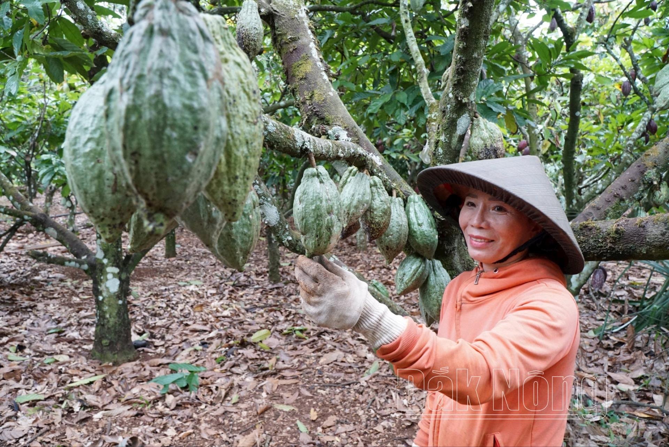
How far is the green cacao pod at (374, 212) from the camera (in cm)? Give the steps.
Opposite edges: (382, 181), (368, 239)
True size ≈ 15.2 cm
Size in pixels = √((382 - 368)² + (239 - 181)²) = 60 px
Focal length ≈ 460 px
Depth = focal length × true size / size in pixels = 460 × 15.2 / 60 = 116.5 cm
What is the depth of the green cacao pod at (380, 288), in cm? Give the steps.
Opposite edges: (369, 281), (390, 297)
True size ≈ 9.7 cm
Size in pixels = √((390 - 369)² + (297 - 281)²) = 26 px
Depth = focal length × true size / size in pixels = 460 × 9.7 / 26 = 171.6 cm
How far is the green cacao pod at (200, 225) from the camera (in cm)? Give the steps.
Opposite edges: (180, 215), (216, 249)
True size ≈ 6.4 cm
Size in pixels = √((216 - 180)² + (249 - 215)²) = 50 px
Depth = focal length × true size / size in pixels = 460 × 6.4 / 50 = 58.9 cm
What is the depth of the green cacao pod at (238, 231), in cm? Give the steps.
Opposite edges: (257, 196), (223, 263)
True size ≈ 11.4 cm
Size in pixels = √((257 - 223)² + (263 - 196)²) = 75 px
Depth = focal length × true size / size in pixels = 460 × 11.4 / 75 = 69.9 cm
